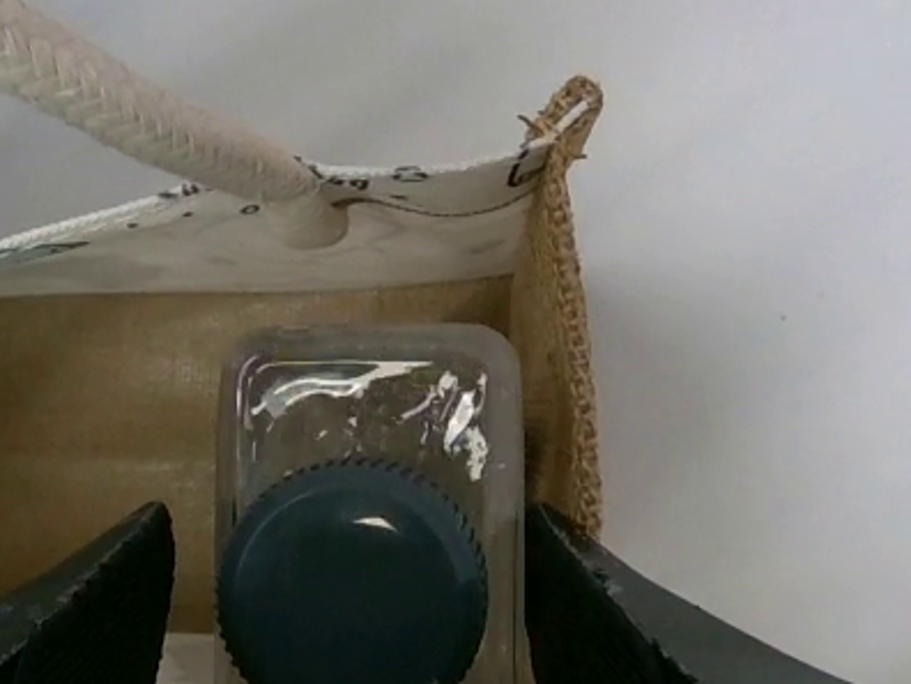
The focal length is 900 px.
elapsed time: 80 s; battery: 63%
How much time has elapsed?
80 seconds
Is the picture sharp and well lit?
It is lit well enough to see everything clearly, though it looks a bit soft and grainy.
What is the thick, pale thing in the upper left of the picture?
A braided rope handle
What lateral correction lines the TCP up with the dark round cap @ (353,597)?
0.002m right
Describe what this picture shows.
A gripper's two dark fingers are on either side of a clear container with a dark blue cap, in or just above a woven tan bag with a thick rope handle, against a plain whitish surface.
